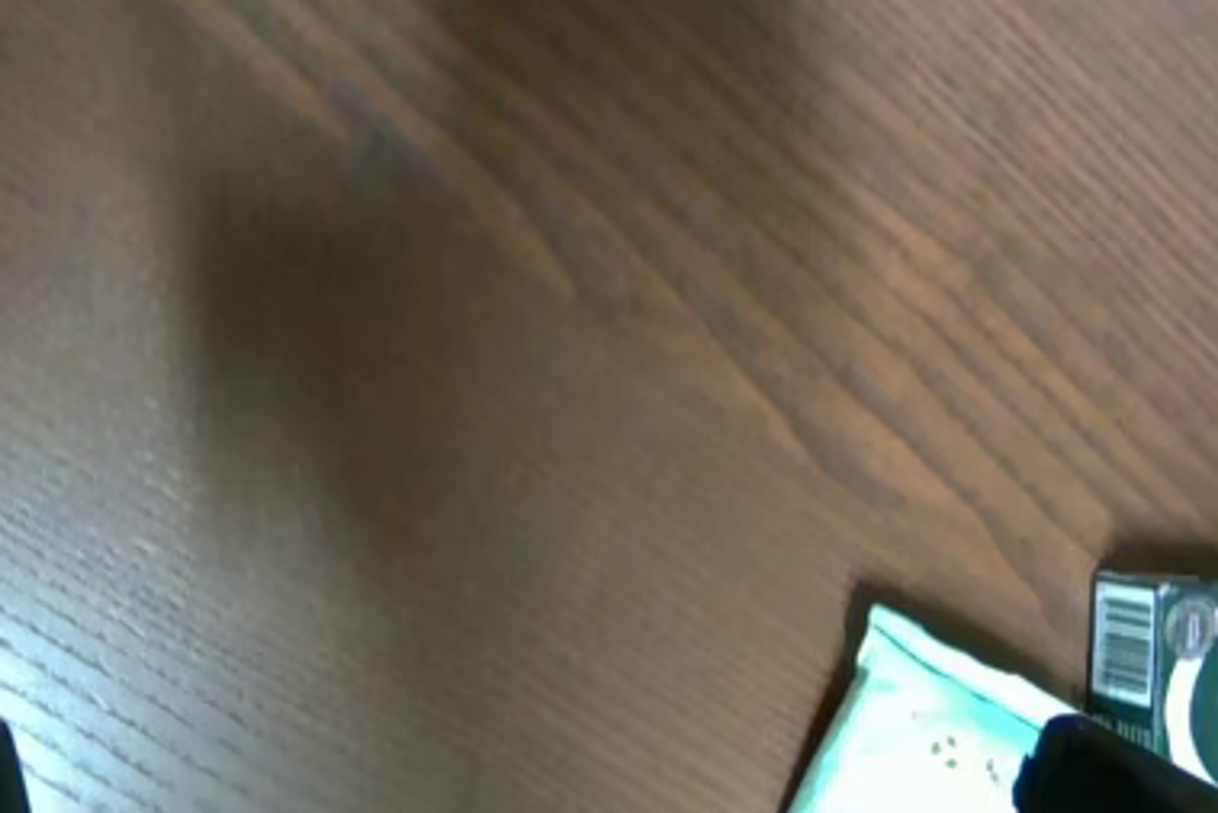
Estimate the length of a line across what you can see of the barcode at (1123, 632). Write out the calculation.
Real size ≈ 2.9 cm
Edge pixels: (1123, 589), (1123, 698)
Apparent size = 698 − 589 = 109 px
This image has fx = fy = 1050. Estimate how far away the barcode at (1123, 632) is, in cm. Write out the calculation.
Depth = focal length × real size ÷ apparent size = 1050 × 2.9 ÷ 109 = 27.9 cm
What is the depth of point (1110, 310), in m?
0.291
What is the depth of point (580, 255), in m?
0.248
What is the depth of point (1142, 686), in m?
0.273
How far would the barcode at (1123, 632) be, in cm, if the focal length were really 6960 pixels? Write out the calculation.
Depth = focal length × real size ÷ apparent size = 6960 × 2.9 ÷ 109 = 185.2 cm
